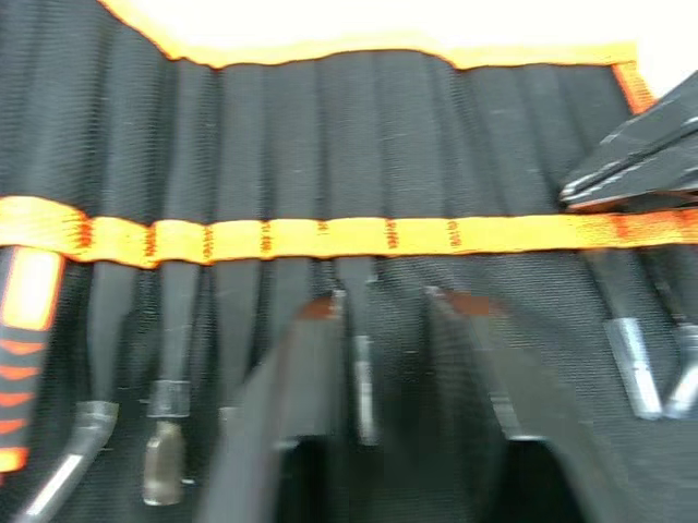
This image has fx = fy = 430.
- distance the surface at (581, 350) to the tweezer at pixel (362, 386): 5.4 centimetres
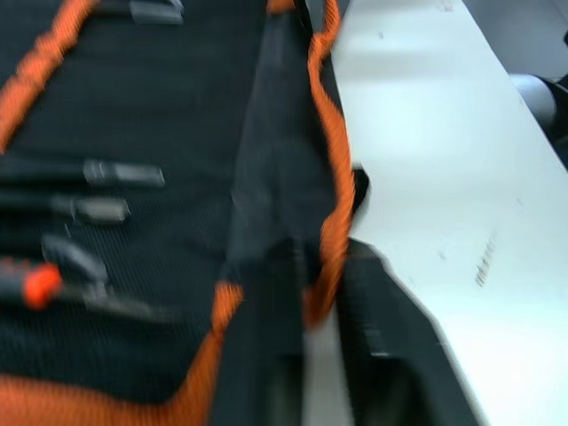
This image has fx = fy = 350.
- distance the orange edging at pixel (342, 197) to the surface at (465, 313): 4.7 centimetres
